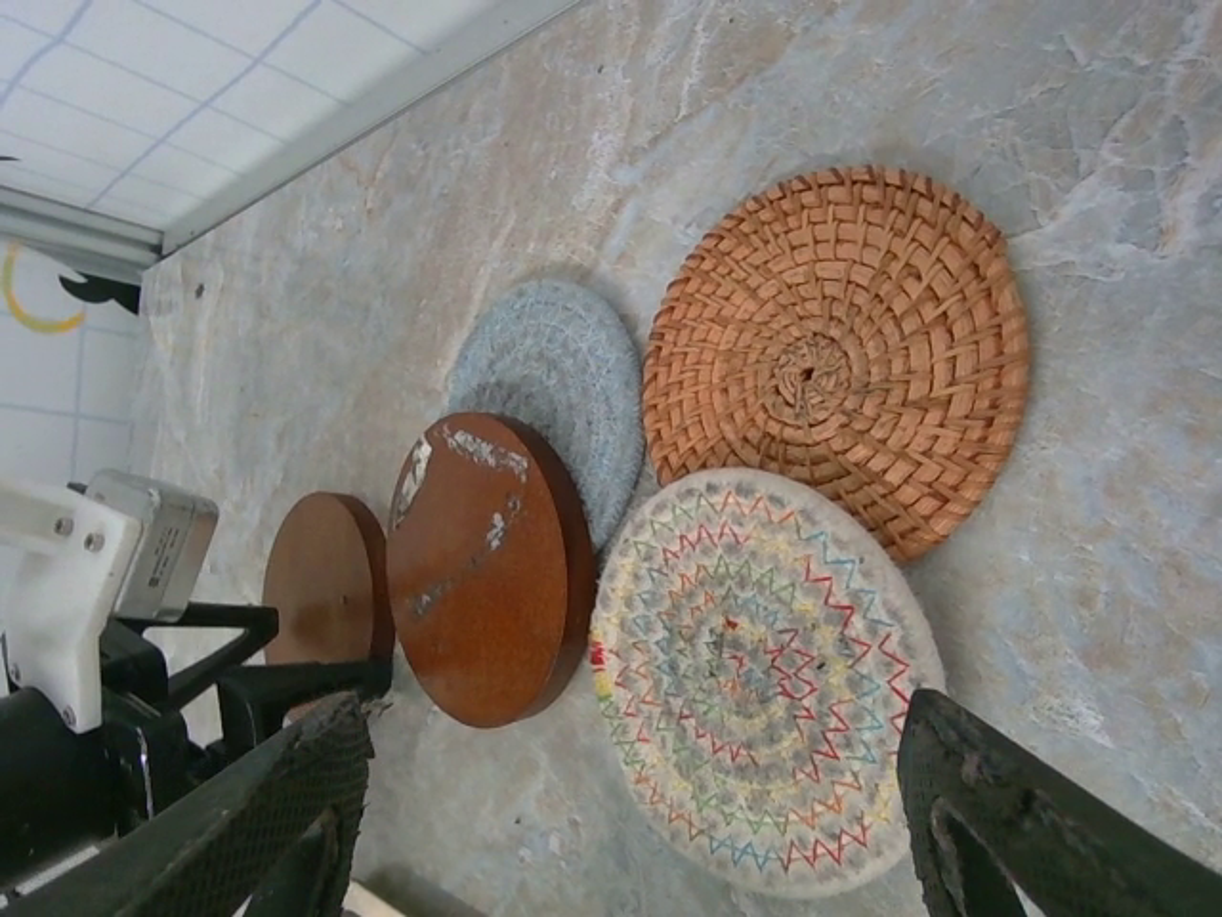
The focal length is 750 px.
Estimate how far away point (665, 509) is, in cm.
20.7
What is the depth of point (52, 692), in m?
0.232
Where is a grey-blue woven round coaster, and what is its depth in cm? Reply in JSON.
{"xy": [548, 362], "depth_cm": 25.7}
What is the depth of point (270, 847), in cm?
7.1
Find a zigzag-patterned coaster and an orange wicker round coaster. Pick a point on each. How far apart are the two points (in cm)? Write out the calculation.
Zigzag-patterned coaster: at (766, 650), depth ≈ 18.8 cm
Orange wicker round coaster: at (837, 342), depth ≈ 18.8 cm
Offset in the image plane ≈ 7.9 cm
Depth offset = 18.8 - 18.8 = 0.0 cm
Distance = sqrt(offset in the image plane^2 + depth offset^2) = sqrt(7.9^2 + 0.0^2) = 7.9 cm
